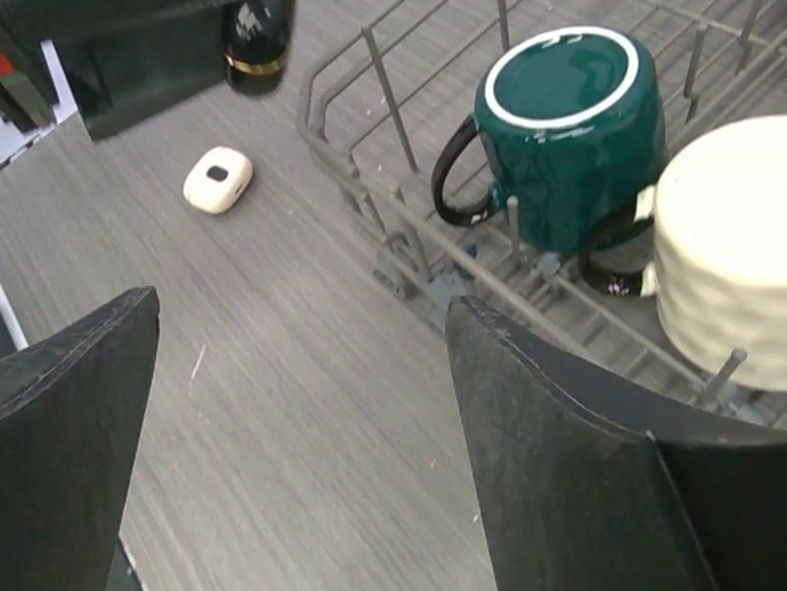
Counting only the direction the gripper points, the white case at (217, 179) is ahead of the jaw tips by 25.1cm.
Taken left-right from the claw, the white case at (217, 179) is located 6.7cm to the left.
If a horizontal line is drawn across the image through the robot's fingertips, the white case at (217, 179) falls above it.
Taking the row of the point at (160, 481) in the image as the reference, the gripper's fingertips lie above it.
